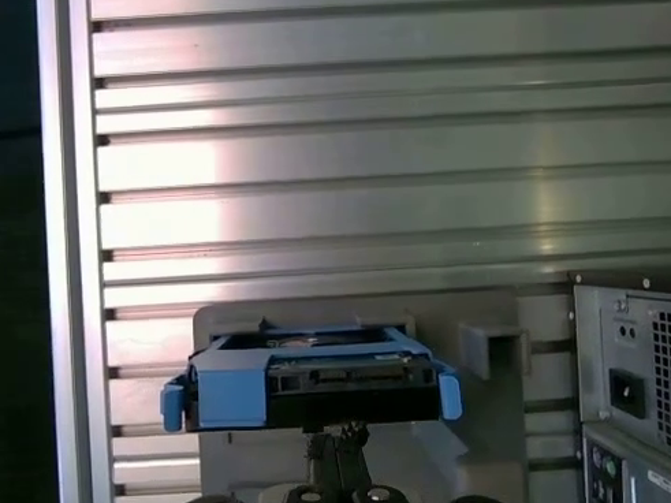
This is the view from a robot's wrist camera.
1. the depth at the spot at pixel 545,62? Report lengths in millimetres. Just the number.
380
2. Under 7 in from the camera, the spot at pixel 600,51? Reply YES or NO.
NO
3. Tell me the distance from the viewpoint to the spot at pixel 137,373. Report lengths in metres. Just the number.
0.361
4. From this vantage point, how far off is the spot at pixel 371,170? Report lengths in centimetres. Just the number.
37.1
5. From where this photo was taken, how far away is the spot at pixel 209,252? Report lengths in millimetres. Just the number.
364
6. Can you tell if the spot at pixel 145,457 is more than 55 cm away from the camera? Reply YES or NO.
NO
